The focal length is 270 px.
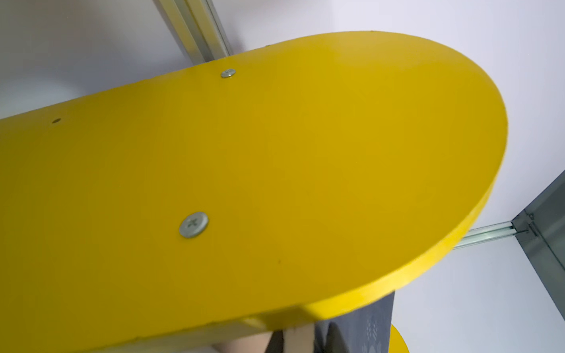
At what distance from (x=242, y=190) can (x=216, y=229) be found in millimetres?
18

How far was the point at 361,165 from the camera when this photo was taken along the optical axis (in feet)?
0.326

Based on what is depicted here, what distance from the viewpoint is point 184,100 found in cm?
18.2

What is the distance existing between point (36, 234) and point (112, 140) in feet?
0.202

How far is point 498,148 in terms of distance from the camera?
8.8 cm

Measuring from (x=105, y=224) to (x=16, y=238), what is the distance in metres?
0.042

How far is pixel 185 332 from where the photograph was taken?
75 mm

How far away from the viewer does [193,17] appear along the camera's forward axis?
0.215 meters

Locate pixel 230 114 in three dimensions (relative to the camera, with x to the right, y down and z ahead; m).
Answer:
(-0.028, -0.032, 0.154)

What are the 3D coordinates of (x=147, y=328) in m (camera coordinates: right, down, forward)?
(-0.038, 0.040, 0.079)

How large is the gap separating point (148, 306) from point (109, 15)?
0.784ft

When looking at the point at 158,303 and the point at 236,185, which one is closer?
the point at 158,303

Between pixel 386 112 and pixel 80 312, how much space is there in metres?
0.132

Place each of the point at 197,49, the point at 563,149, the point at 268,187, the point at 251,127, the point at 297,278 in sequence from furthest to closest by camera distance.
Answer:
the point at 563,149
the point at 197,49
the point at 251,127
the point at 268,187
the point at 297,278

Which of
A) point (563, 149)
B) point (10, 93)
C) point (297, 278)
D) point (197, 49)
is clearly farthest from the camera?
point (563, 149)

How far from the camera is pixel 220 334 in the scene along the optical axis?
0.077 meters

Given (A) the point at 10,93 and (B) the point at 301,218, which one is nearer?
(B) the point at 301,218

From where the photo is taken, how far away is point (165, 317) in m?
0.079

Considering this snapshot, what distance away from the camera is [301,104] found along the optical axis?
5.59 inches

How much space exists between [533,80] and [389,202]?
391 millimetres

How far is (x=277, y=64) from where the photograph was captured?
0.613ft

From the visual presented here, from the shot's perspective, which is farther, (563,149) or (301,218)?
(563,149)

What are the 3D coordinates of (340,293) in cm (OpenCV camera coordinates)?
(1.6, 2.9, 7.0)
